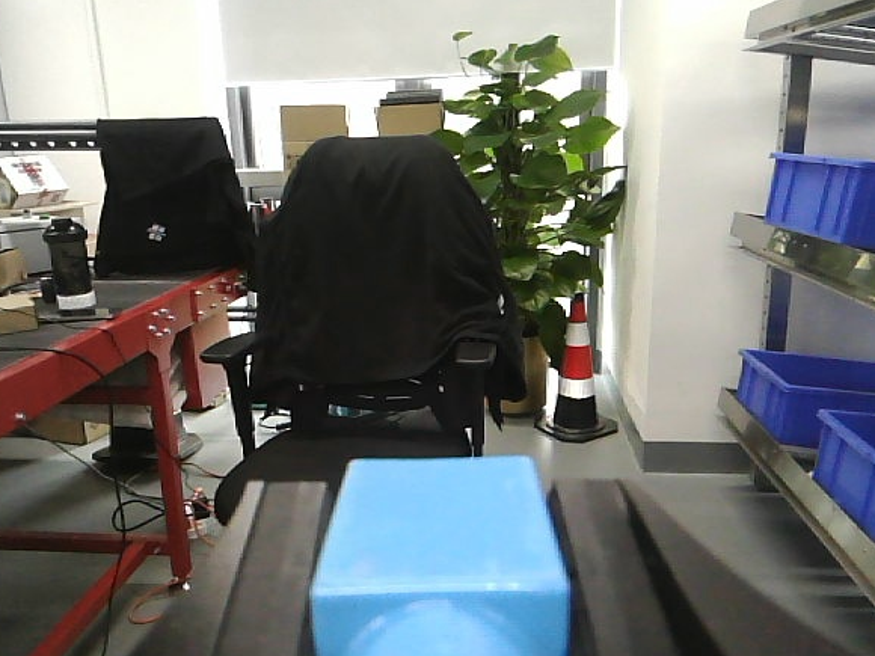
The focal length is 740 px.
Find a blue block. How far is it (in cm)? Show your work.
Position in the image: (441, 587)
Endpoints: (313, 588), (567, 588)
Apparent size = 567 - 313 = 254 px
True size ≈ 2.8 cm
Distance = focal length * true size / apparent size = 740 * 2.8 / 254 = 8.2 cm
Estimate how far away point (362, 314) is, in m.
1.79
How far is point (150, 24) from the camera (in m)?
2.97
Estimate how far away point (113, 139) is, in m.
1.99
